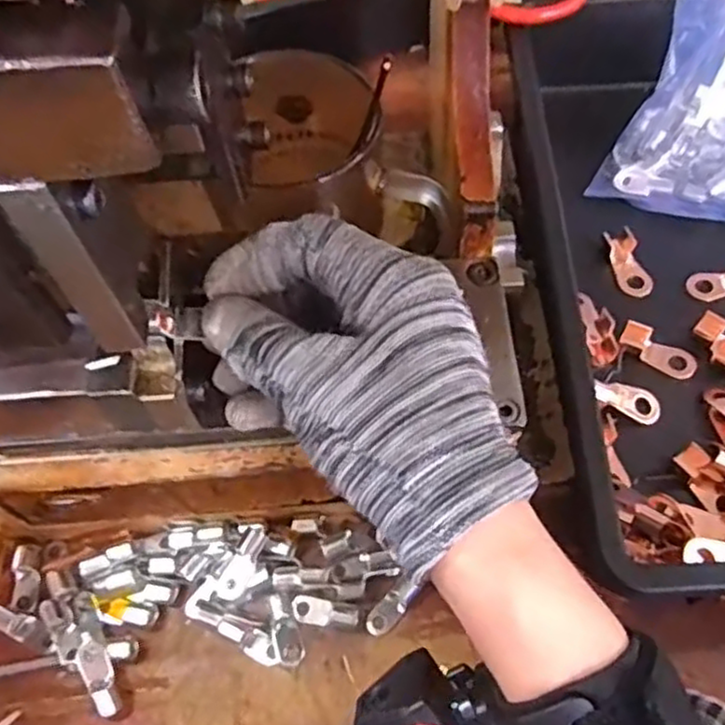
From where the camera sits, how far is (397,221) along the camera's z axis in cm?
43.0

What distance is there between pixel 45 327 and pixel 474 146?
0.648 ft

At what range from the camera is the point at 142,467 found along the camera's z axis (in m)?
0.29

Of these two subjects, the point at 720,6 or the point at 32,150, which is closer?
the point at 32,150

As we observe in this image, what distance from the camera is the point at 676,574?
0.847ft

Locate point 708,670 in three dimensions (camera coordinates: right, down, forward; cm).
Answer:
(15.3, 13.6, 29.9)

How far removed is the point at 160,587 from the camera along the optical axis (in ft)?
1.08

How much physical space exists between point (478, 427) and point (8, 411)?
168 millimetres

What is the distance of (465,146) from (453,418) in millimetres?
167

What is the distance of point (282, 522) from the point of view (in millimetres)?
343

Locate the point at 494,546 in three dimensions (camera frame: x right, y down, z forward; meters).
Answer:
(0.036, 0.050, 0.189)

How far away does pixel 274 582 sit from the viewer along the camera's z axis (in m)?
0.33

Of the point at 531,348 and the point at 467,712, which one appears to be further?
the point at 531,348

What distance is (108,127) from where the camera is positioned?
0.521ft

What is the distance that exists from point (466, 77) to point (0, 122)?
216 mm

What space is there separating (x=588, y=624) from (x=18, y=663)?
0.868 feet

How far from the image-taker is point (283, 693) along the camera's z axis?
309 millimetres

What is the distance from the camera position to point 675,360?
37.7 centimetres

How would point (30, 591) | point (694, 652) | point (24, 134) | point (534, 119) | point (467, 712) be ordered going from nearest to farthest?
1. point (24, 134)
2. point (467, 712)
3. point (694, 652)
4. point (30, 591)
5. point (534, 119)

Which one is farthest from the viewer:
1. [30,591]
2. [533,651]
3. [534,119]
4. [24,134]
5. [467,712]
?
[534,119]

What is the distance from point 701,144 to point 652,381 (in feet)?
0.52

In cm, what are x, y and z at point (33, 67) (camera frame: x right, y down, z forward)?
(-6.2, -5.5, 14.7)

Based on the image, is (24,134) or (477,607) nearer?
(24,134)
